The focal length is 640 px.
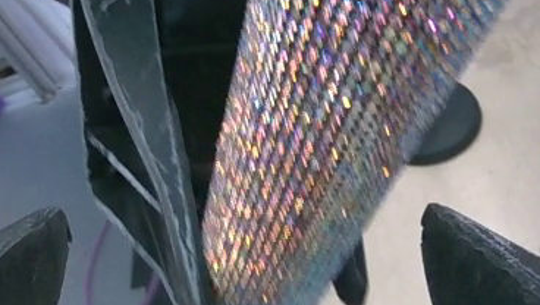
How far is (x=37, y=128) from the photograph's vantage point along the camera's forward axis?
0.906 meters

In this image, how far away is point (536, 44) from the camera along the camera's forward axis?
0.686 metres

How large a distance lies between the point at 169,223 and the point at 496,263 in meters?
0.091

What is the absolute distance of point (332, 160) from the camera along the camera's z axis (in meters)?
0.117

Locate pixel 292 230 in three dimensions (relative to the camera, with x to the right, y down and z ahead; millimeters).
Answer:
(5, 17, 136)

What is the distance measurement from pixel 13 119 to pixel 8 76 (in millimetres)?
121

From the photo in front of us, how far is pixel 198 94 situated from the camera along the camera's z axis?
21.7 cm

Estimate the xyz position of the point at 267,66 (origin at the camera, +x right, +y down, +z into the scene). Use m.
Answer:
(-0.001, -0.015, 0.113)

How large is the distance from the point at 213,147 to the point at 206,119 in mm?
11

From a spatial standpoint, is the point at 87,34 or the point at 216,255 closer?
the point at 216,255

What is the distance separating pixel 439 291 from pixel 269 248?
0.037 metres

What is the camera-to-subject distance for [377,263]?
23.37 inches

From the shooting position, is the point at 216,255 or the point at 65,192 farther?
the point at 65,192

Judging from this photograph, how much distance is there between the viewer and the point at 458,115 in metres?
0.648

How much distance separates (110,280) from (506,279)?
0.632 meters

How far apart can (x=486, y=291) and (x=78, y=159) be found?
778 mm

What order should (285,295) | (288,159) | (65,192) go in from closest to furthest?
(288,159) < (285,295) < (65,192)

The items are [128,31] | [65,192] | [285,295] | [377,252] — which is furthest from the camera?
[65,192]

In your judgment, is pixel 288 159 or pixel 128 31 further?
pixel 128 31

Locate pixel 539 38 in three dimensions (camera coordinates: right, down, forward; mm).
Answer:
(288, -122, 691)

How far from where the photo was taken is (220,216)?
152mm

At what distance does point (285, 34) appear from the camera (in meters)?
0.106

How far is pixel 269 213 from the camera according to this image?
0.135 meters
